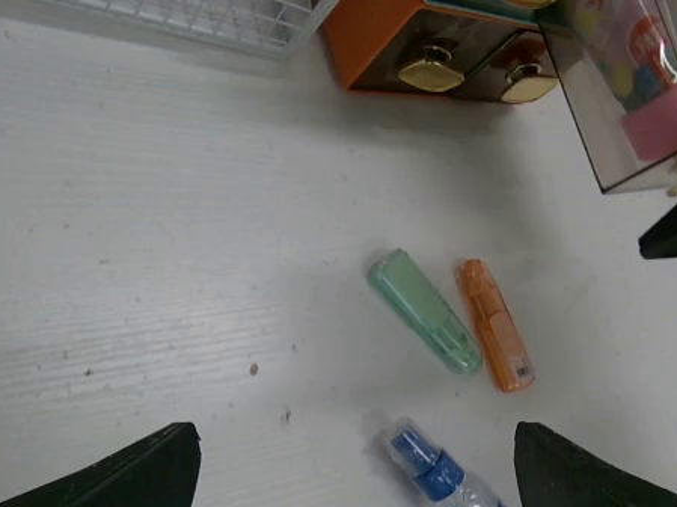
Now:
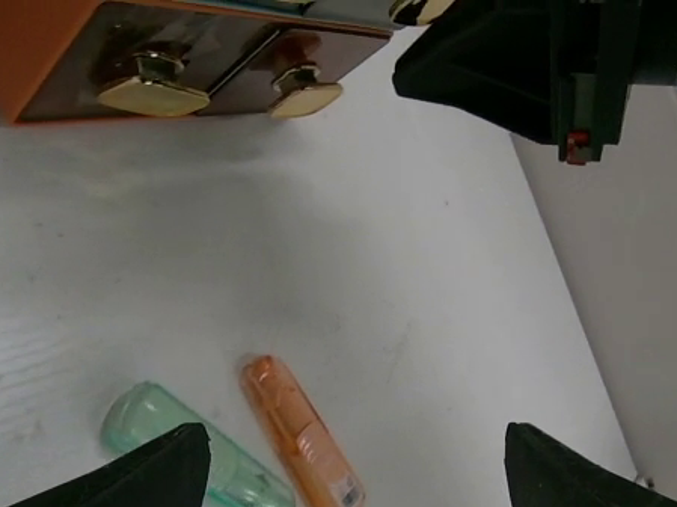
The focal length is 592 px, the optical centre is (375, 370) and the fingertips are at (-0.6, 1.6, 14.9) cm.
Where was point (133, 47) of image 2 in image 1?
[424, 42]
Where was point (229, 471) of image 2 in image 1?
[441, 319]
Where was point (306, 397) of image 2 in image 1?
[501, 294]
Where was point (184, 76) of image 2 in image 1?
[451, 64]
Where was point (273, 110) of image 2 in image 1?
[504, 94]
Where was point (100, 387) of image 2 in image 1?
[372, 247]
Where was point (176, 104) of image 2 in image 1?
[441, 81]
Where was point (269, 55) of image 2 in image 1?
[507, 56]
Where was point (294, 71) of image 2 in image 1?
[523, 67]
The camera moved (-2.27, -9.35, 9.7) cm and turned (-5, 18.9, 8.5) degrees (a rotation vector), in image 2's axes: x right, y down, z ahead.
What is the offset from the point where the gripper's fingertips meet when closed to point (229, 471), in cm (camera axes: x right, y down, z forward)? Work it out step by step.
Match in image 1: (441, 319)
Lens distortion: small
Without the rotation = (441, 319) rotated by (5, -18.9, -8.5) degrees = (231, 270)
Shift in y = 270 − 471 = -201 px
Pixels from centre = 270 − 370 = -100 px
Depth = (focal length × move down − pixels from centre × move ahead) / shift = (592 × (-9.35) − (-100) × 9.7) / (-201) = (-5535.2 − (-970)) / (-201) = -4565.2 / (-201) = 22.7 cm
Right of the camera = (x − centre x) × depth / focal length = (229 − 375) × 22.7 / 592 = -5.6 cm
Down from the camera = (y − centre y) × depth / focal length = (471 − 370) × 22.7 / 592 = 3.9 cm
Offset = (right, down, depth) − fingertips = (-5.6, 3.9, 22.7) − (-0.6, 1.6, 14.9) = (-5.0, 2.3, 7.8) cm
Between the fingers? no
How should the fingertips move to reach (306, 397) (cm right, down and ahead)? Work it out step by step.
Match in image 1: (501, 294)
Lens distortion: small
Without the rotation = (501, 294) rotated by (5, -18.9, -8.5) degrees = (288, 238)
Shift in y = 238 − 397 = -159 px
Pixels from centre = 238 − 370 = -132 px
Depth = (focal length × move down − pixels from centre × move ahead) / shift = (592 × (-9.35) − (-132) × 9.7) / (-159) = (-5535.2 − (-1280.4)) / (-159) = -4254.8 / (-159) = 26.8 cm
Right of the camera = (x − centre x) × depth / focal length = (306 − 375) × 26.8 / 592 = -3.1 cm
Down from the camera = (y − centre y) × depth / focal length = (397 − 370) × 26.8 / 592 = 1.2 cm
Offset = (right, down, depth) − fingertips = (-3.1, 1.2, 26.8) − (-0.6, 1.6, 14.9) = (-2.5, -0.4, 11.9) cm
Between the fingers? no
